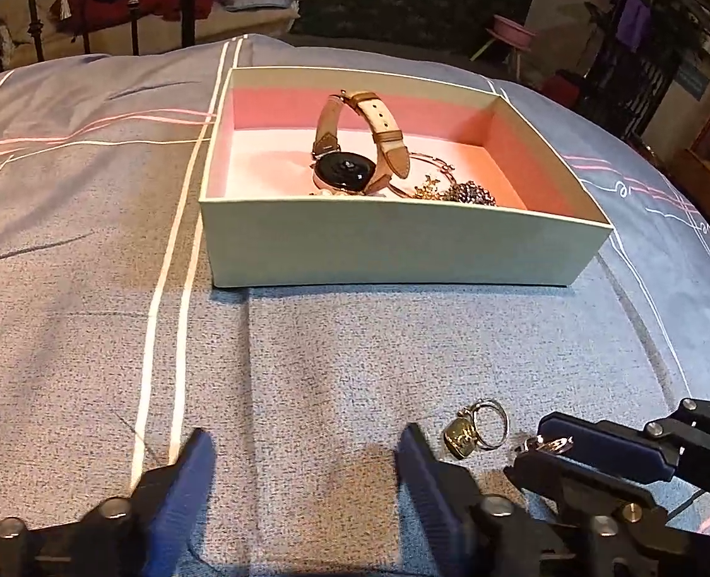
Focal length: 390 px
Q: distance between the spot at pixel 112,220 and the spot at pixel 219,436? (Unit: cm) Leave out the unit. 13.3
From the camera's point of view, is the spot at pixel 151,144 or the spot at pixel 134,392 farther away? spot at pixel 151,144
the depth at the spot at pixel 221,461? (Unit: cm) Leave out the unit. 11.4
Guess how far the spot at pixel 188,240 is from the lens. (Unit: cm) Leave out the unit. 17.9
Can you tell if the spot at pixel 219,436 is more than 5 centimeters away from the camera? yes
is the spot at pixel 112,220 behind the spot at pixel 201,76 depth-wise no
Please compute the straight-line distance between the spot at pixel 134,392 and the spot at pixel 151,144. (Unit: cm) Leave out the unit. 18.4
